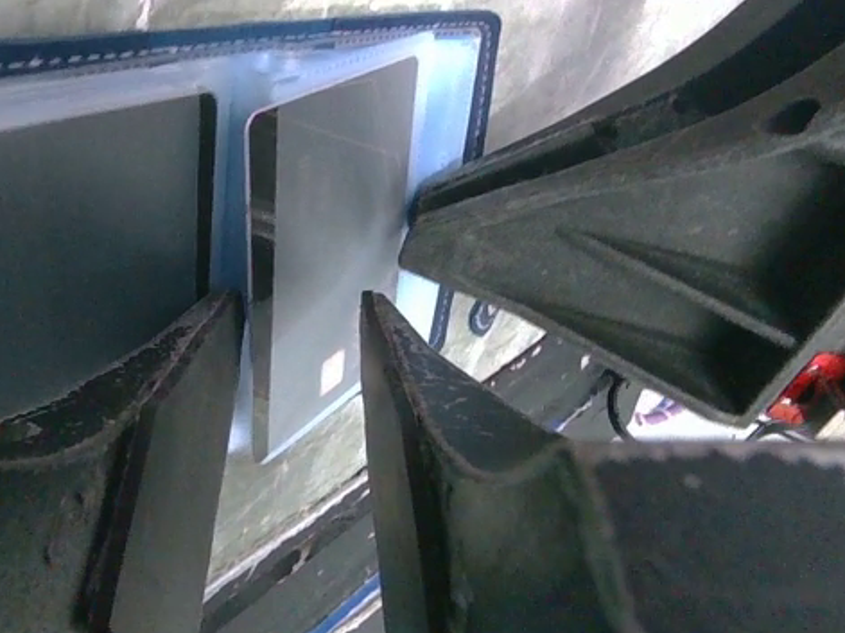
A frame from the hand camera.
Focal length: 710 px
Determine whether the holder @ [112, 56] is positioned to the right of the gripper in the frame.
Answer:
nope
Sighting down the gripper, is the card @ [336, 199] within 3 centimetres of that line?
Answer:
yep
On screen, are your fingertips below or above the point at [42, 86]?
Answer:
below
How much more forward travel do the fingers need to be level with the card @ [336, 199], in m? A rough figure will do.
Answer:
0.02 metres
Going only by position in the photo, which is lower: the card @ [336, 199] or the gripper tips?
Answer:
the gripper tips
